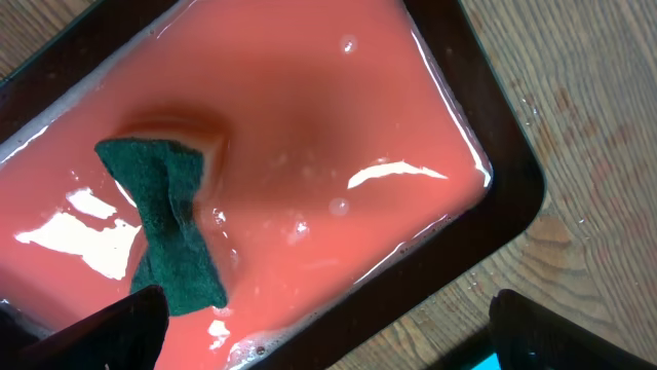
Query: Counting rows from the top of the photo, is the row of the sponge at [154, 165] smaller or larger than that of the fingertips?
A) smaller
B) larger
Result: A) smaller
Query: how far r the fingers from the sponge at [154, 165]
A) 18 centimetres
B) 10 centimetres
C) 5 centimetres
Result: B) 10 centimetres
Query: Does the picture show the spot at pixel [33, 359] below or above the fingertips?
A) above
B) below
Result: B) below
